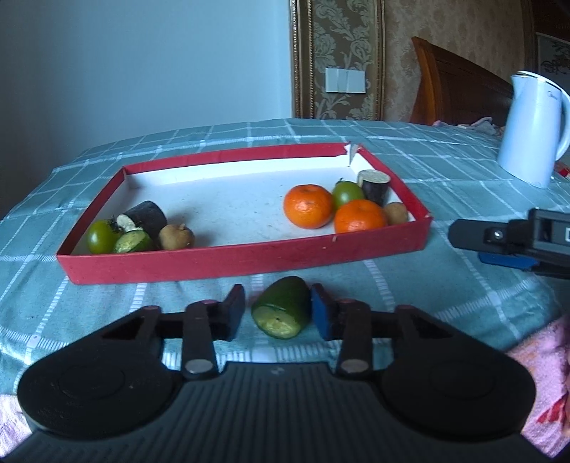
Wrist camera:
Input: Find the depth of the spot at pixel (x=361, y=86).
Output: 84.2 cm
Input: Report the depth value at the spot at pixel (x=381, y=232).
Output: 18.2 cm
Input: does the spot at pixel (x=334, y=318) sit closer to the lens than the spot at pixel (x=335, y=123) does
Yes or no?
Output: yes
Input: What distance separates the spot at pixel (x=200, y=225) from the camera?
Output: 24.2 cm
